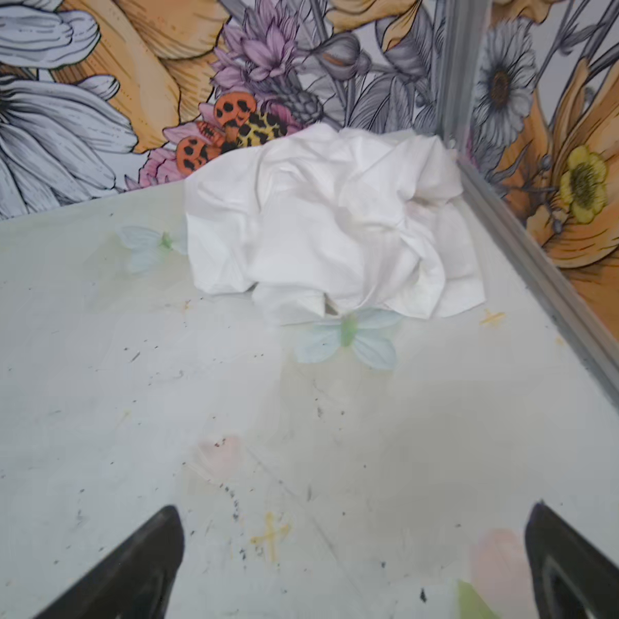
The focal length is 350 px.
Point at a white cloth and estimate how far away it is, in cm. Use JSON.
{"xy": [333, 225], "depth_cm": 25.2}
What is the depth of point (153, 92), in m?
0.404
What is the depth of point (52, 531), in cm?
22.9
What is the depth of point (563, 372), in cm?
26.6
